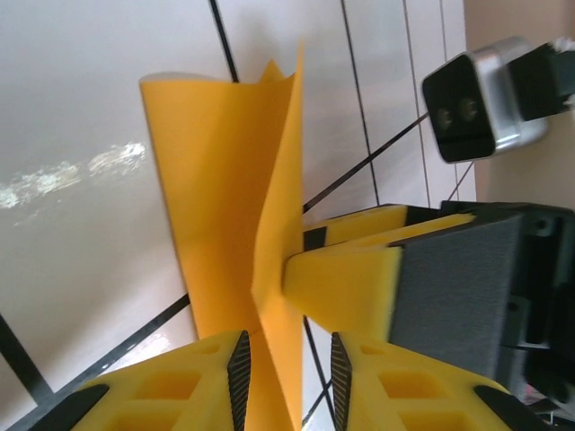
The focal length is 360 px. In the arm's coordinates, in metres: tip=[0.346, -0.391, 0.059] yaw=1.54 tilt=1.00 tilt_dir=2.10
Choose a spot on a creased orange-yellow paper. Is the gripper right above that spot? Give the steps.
Creased orange-yellow paper: at (226, 138)
Spot straight below the gripper: (183, 317)
Error right in the image ≈ 0.017 m
Error up in the image ≈ 0.064 m
Image right, in the arm's axes = (cos(yaw), sin(yaw)) = (cos(1.54), sin(1.54)) = (0.031, 1.000)
Image up, in the arm's axes = (-sin(yaw), cos(yaw)) = (-1.000, 0.031)
Move = error right · image right + error up · image up = 0.017 · (0.031, 1.000) + 0.064 · (-1.000, 0.031) = (-0.063, 0.019) m
Goal = tip + move = (0.346, -0.391) + (-0.063, 0.019) = (0.283, -0.372) m
Distance to move = √((-0.063)² + 0.019²) = 0.066 m
Lined up (within 0.02 m)? 0.066 ≥ 0.02, so no
